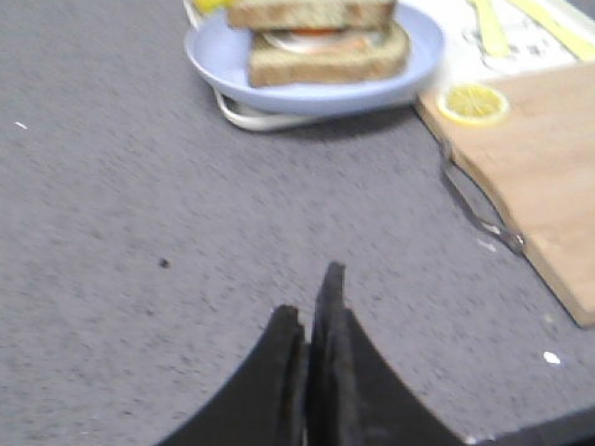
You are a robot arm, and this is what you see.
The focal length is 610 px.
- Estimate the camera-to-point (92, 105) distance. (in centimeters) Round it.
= 54
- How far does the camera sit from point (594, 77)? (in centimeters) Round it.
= 51
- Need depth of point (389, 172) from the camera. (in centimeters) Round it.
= 45
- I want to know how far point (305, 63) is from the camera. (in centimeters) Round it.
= 50
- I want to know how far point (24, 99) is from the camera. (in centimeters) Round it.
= 55
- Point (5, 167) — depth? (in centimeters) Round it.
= 48
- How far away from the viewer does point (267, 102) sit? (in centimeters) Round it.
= 47
